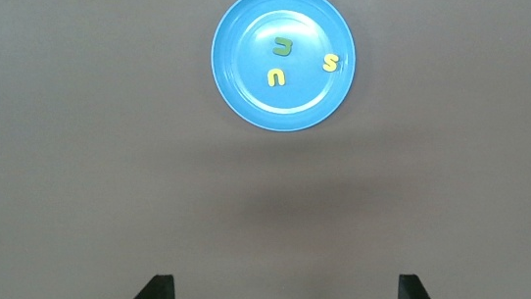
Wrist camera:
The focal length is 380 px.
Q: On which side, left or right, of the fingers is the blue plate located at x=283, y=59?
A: left
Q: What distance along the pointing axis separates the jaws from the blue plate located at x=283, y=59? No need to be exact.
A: approximately 39 centimetres
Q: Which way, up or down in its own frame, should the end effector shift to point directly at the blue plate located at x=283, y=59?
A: up
